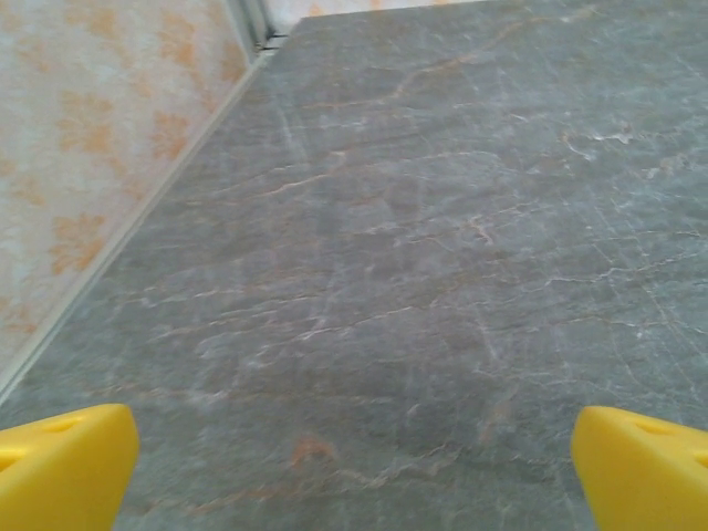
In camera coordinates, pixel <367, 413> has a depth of 18.4 cm.
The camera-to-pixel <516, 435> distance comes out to 16.6 cm.
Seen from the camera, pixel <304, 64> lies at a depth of 40.6 cm.
